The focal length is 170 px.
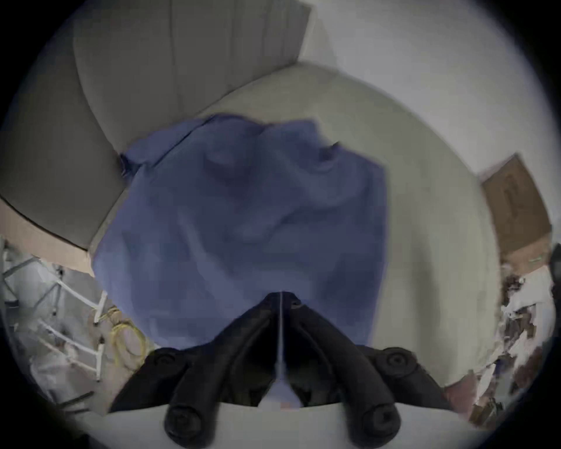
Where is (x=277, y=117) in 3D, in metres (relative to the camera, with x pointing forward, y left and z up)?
(0.285, 0.006, 0.214)

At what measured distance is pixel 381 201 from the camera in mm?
244

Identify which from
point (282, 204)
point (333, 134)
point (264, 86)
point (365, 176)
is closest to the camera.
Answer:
point (282, 204)

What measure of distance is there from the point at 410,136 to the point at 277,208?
1.627 feet

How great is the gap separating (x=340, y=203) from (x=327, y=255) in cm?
7.6

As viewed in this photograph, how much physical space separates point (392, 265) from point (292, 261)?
0.158 m

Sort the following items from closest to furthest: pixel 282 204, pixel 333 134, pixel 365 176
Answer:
pixel 282 204 < pixel 365 176 < pixel 333 134

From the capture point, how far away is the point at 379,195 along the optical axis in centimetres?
24.7

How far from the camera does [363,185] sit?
0.233m

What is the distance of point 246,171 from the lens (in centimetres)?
22.1

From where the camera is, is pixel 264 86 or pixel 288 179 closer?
pixel 288 179

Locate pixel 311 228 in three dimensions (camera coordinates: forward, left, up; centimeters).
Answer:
(20.2, -3.8, -0.4)

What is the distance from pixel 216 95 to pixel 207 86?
4.1 centimetres

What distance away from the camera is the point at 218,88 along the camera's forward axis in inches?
11.05

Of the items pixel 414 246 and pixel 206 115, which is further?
pixel 206 115

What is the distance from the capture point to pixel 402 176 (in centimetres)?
27.2

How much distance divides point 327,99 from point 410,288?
0.467 meters

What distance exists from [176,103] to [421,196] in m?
0.513

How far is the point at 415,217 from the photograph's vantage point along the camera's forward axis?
0.238m

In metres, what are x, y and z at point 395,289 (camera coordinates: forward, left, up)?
(0.201, -0.174, -0.097)

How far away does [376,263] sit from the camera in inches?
8.24

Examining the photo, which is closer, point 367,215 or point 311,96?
point 367,215

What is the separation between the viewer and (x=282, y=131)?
10.35 inches
